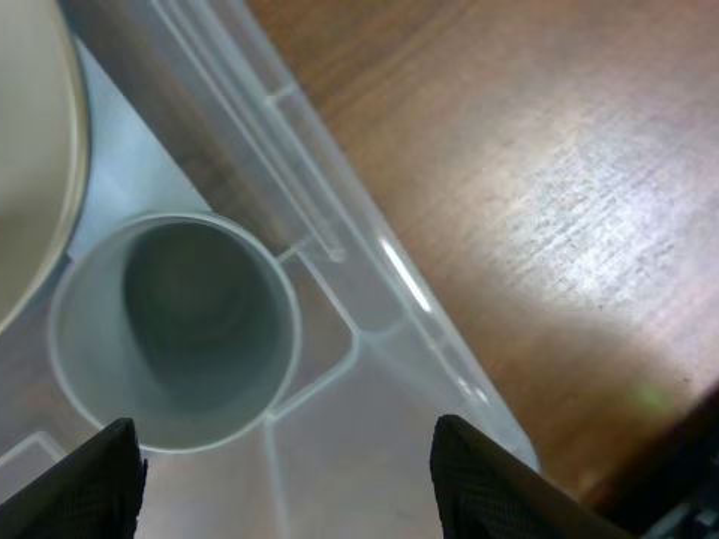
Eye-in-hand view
**tool tip to the container at <219, 144>, distance please**
The gap is 19 cm.

